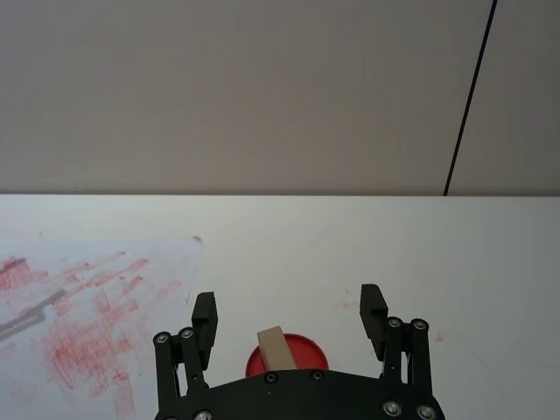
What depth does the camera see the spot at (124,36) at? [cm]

35.9

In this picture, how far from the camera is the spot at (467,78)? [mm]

348

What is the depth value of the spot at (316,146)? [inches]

16.3

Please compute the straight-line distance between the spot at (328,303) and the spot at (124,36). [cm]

34.4

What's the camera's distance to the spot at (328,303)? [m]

0.328

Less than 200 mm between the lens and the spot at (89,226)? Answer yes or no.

no

